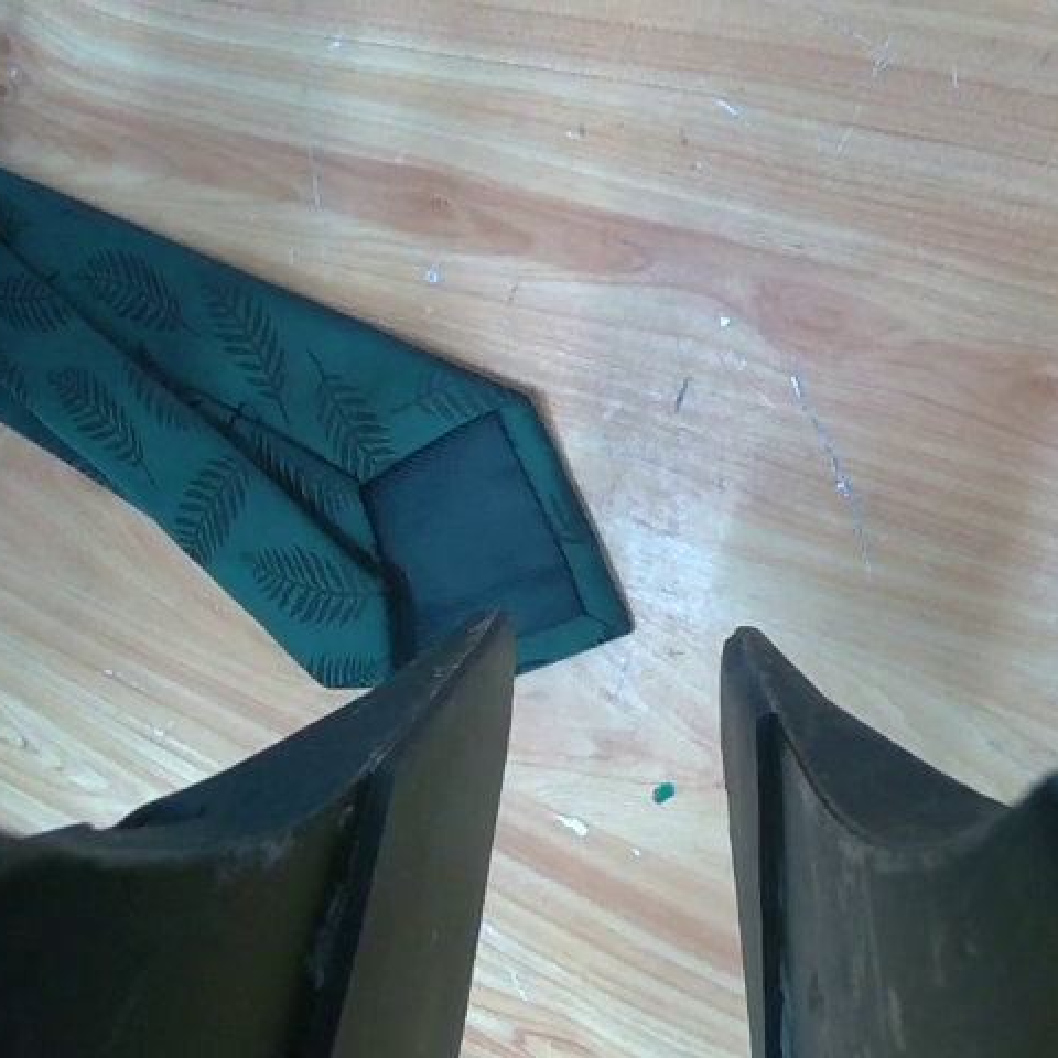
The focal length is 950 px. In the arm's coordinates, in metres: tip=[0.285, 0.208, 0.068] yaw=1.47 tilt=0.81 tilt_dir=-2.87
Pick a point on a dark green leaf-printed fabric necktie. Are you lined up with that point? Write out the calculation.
Dark green leaf-printed fabric necktie: at (344, 468)
Going straight down, the gripper lands at: (715, 576)
Gap right in the picture ≈ -0.092 m
Gap up in the picture ≈ 0.022 m
Picture right, in the arm's axes = (cos(yaw), sin(yaw)) = (cos(1.47), sin(1.47)) = (0.101, 0.995)
Picture up, in the arm's axes = (-sin(yaw), cos(yaw)) = (-0.995, 0.101)
Move = gap right × picture right + gap up × picture up = -0.092 × (0.101, 0.995) + 0.022 × (-0.995, 0.101) = (-0.031, -0.089) m
Goal = tip + move = (0.285, 0.208) + (-0.031, -0.089) = (0.254, 0.119) m
Length of the move = √((-0.031)² + (-0.089)²) = 0.094 m
Lined up (within 0.02 m)? 0.094 ≥ 0.02, so no
